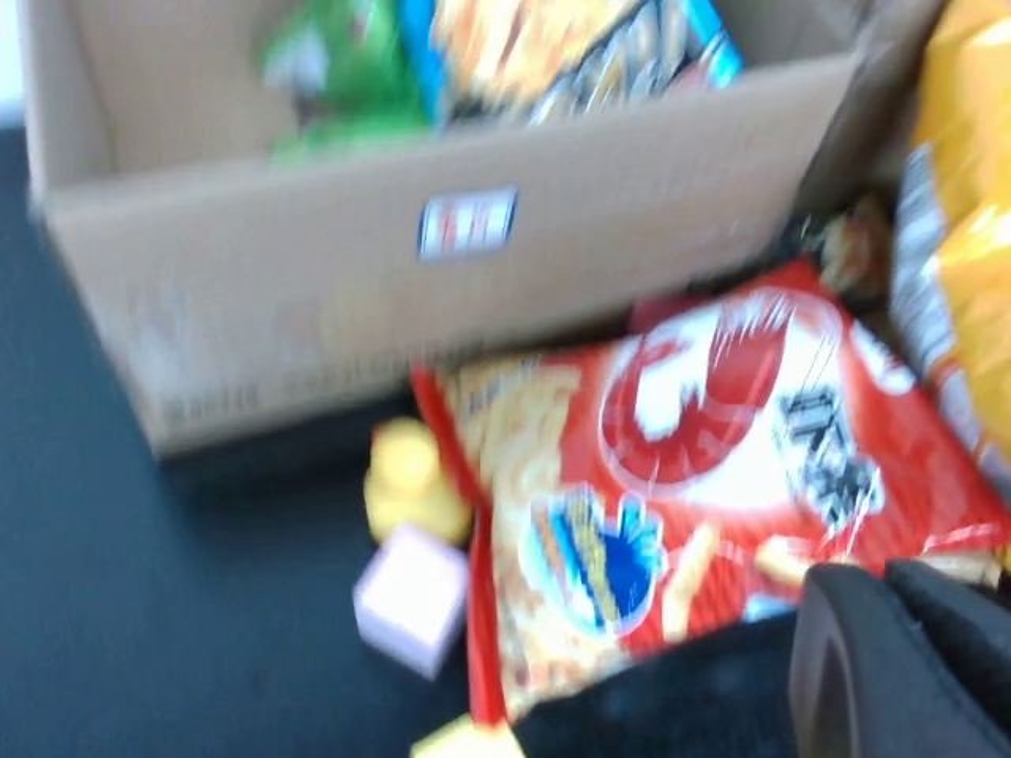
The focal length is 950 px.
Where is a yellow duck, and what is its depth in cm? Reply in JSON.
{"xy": [408, 490], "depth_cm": 41.1}
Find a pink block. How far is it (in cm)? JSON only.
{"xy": [413, 585], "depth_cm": 38.4}
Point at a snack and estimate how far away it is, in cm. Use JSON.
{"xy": [634, 466], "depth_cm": 36.4}
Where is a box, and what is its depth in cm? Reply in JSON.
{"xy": [261, 296], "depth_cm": 36.9}
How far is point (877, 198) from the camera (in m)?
0.514
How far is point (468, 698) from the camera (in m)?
0.395
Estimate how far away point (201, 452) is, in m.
0.449
